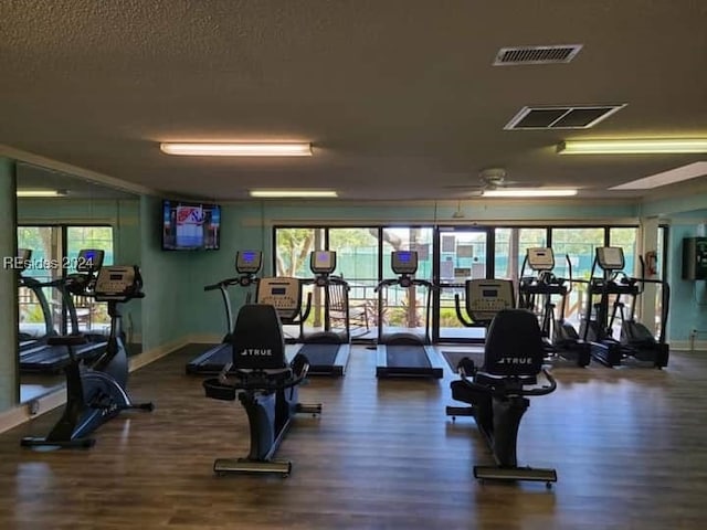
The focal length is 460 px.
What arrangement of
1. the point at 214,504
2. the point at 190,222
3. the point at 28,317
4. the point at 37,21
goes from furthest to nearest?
1. the point at 190,222
2. the point at 28,317
3. the point at 214,504
4. the point at 37,21

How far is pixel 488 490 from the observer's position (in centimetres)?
313

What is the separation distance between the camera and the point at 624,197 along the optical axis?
7.54 metres

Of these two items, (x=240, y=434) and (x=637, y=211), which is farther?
(x=637, y=211)

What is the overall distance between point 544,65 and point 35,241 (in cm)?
476

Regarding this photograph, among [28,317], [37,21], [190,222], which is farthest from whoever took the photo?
[190,222]

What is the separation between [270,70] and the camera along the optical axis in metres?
2.27

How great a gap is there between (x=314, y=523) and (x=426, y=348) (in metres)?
4.68

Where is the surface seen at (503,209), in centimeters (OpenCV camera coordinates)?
(259, -96, 794)

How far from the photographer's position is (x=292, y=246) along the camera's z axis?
833 cm

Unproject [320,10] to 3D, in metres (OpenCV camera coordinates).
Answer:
(-0.12, -0.95, 1.71)

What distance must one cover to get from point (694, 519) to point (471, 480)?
133cm

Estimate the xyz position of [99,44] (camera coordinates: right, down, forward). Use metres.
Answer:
(-1.10, -0.96, 2.00)

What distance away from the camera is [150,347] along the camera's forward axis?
685 centimetres

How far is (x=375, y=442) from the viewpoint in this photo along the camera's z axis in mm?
3904

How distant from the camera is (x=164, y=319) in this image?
289 inches

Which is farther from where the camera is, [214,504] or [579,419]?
[579,419]

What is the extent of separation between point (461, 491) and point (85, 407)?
3192mm

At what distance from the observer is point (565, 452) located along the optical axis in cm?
373

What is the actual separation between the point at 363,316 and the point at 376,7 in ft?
22.8

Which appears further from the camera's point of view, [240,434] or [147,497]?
[240,434]

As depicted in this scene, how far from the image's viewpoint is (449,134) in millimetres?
3535

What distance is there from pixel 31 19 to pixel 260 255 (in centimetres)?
539
